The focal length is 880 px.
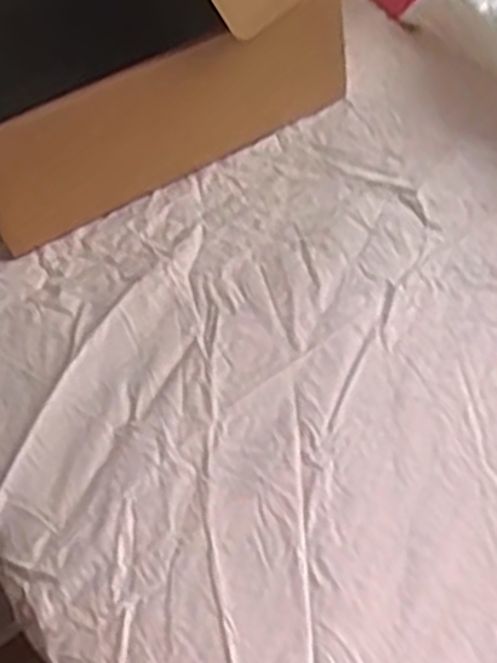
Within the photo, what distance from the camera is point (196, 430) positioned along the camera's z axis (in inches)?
18.86

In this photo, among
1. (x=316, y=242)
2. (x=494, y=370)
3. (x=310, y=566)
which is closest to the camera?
(x=310, y=566)

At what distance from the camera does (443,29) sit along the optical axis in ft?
2.10

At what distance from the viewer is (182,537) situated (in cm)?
44.2

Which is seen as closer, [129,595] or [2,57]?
[129,595]

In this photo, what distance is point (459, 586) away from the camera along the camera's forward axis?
0.41 meters

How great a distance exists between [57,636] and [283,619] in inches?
4.42

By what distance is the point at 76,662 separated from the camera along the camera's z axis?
41.8 cm

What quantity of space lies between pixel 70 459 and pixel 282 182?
9.15 inches

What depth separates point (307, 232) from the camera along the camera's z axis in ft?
1.84

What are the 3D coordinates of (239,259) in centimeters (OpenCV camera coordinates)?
(-0.5, -4.3, 55.6)

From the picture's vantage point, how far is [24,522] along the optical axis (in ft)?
1.53

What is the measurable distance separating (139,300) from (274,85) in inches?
6.63

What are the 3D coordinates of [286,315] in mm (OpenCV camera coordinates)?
(23, -8, 520)

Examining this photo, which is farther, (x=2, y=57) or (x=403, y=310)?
(x=2, y=57)

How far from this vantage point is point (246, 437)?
0.47 m

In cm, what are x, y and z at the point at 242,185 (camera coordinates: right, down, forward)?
(-0.3, -9.4, 59.3)

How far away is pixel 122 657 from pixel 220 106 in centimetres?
34.1

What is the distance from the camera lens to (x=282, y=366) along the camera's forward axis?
1.631 ft

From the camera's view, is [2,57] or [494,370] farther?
[2,57]

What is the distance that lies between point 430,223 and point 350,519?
0.682 ft

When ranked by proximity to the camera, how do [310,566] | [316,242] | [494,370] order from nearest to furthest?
[310,566], [494,370], [316,242]

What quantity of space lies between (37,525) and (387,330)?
21.9 cm
